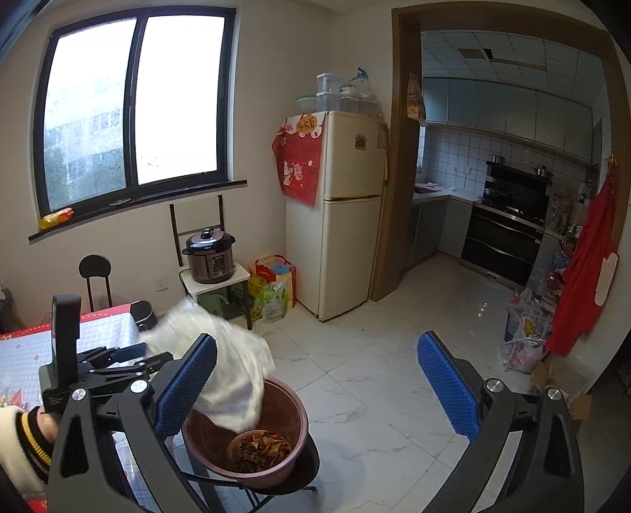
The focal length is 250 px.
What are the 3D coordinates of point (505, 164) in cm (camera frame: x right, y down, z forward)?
(229.4, -113.7, 221.3)

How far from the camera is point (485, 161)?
2.426 metres

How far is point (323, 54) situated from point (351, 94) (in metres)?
0.762

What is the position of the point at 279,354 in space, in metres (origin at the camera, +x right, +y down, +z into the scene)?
(-0.220, 0.591, 1.413)

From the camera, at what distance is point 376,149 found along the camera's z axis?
4.551 ft

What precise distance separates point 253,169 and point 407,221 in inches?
47.24

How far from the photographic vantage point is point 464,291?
210.4 cm

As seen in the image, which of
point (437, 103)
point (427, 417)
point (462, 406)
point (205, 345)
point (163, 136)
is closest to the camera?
point (462, 406)

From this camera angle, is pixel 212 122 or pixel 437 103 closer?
pixel 212 122

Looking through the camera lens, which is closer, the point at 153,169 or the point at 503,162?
the point at 153,169

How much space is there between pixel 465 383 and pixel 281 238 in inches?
74.82

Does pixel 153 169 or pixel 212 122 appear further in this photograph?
pixel 212 122

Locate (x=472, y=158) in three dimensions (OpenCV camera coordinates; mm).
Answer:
(2018, -1272, 2568)

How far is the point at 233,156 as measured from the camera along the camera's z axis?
1484 millimetres

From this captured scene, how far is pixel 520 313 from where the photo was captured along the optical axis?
4.634 ft

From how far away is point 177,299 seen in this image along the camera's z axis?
1.568 meters

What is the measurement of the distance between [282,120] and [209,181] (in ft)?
2.184

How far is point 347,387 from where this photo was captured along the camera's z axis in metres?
1.206

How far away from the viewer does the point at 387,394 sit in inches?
45.37

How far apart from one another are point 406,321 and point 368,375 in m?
0.618

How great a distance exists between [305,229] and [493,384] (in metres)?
1.535

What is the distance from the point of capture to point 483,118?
2074 mm

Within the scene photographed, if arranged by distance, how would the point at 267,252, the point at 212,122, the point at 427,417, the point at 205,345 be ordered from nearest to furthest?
1. the point at 205,345
2. the point at 427,417
3. the point at 212,122
4. the point at 267,252
